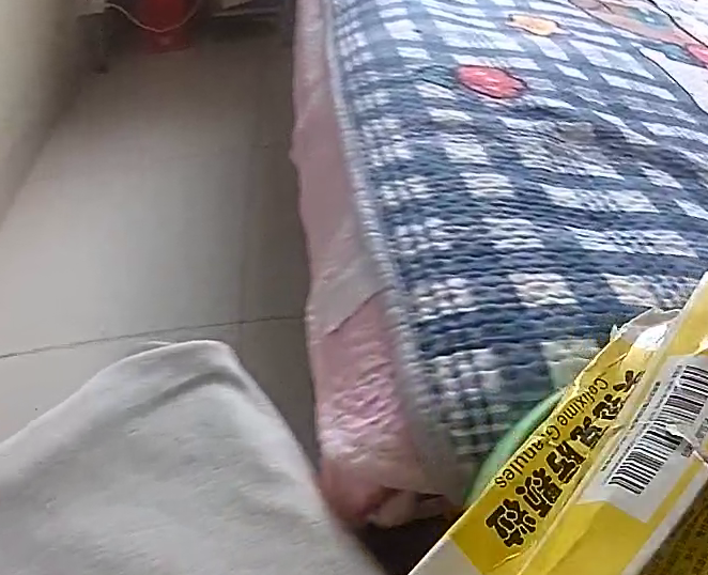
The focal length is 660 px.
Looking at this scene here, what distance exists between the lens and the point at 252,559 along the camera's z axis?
1.008 feet

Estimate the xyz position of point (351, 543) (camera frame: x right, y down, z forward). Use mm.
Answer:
(-4, 127, 314)

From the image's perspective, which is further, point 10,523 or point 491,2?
point 491,2

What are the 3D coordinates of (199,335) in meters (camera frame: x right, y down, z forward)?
(-0.258, 0.068, 1.075)

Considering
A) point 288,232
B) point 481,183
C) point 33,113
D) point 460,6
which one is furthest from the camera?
point 33,113

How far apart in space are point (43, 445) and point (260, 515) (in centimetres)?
14.6

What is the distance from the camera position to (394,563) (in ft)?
1.05

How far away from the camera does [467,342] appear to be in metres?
0.35

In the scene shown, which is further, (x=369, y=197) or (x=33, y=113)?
(x=33, y=113)

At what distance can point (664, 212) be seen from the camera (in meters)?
0.48

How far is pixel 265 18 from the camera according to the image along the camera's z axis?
2.13 meters

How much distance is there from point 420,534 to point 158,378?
185mm

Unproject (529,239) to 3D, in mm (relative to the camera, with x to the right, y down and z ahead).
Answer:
(114, -33, 424)

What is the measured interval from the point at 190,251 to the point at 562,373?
3.318 ft

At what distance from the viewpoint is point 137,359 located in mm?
402

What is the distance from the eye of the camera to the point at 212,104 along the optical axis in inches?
68.90

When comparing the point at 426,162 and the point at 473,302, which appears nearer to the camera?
the point at 473,302

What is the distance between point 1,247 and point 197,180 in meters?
0.46

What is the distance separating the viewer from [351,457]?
334mm

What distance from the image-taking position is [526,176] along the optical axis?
50.3 centimetres

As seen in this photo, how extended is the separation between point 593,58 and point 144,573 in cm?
76.0

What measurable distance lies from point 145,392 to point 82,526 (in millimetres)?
91

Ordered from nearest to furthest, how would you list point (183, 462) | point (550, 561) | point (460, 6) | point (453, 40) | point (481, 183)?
point (550, 561) → point (183, 462) → point (481, 183) → point (453, 40) → point (460, 6)
